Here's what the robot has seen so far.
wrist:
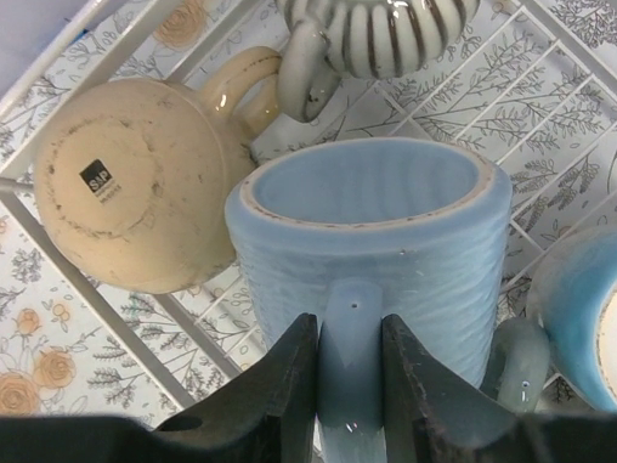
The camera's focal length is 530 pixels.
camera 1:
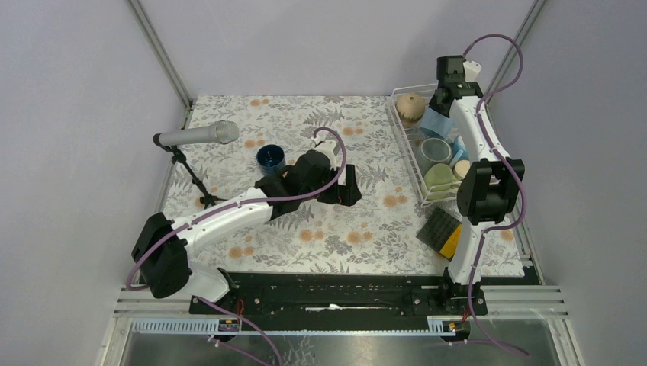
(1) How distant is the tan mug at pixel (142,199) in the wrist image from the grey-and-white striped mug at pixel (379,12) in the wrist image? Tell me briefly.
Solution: About 12.3 cm.
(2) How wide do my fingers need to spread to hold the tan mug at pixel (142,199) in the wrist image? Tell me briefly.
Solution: Somewhere near 9.1 cm.
